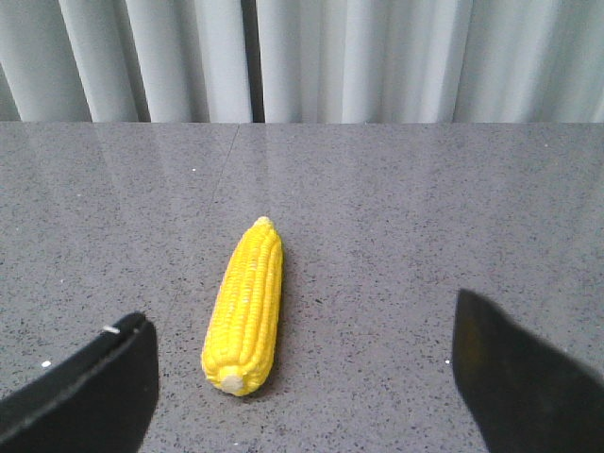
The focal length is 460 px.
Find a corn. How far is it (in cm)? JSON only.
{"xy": [238, 353], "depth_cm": 29.8}
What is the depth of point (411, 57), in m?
0.652
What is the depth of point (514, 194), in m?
0.525
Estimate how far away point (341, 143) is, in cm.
63.7
